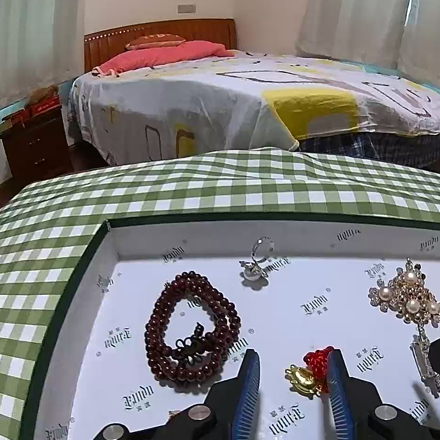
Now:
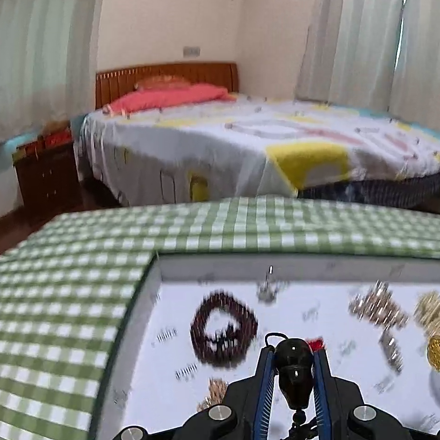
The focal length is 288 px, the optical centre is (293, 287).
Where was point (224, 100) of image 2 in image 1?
[220, 55]
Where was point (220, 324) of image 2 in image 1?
[188, 322]
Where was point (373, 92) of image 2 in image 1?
[380, 48]
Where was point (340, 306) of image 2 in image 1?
[357, 293]
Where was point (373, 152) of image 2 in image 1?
[384, 103]
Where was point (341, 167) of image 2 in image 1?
[349, 117]
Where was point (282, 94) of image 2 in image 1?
[284, 49]
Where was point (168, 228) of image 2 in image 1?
[135, 188]
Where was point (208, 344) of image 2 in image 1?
[169, 354]
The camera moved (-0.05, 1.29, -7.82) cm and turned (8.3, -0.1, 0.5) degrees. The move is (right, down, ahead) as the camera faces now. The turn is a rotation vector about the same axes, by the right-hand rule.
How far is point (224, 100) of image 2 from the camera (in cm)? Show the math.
Match in image 1: (220, 55)
Lens distortion: too large to triangulate
Depth by eye: about 177.0 cm
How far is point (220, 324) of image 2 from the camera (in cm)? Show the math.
Match in image 1: (188, 322)
Lens distortion: too large to triangulate
Depth by eye: about 23.4 cm
